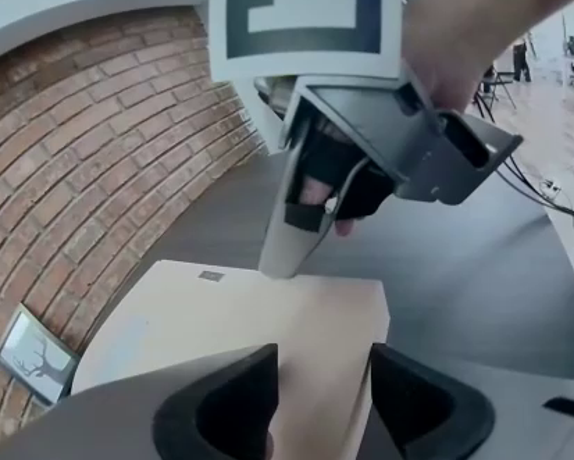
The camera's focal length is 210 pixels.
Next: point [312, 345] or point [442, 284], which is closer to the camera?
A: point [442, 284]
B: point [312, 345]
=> B
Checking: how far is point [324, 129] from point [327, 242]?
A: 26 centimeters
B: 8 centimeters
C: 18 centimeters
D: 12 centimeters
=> C
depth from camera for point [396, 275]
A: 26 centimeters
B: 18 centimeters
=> B
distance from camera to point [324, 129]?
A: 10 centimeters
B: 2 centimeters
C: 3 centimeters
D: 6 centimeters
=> A
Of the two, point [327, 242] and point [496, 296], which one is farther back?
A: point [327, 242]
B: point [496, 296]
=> A
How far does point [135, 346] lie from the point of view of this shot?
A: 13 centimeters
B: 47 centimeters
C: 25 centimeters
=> A
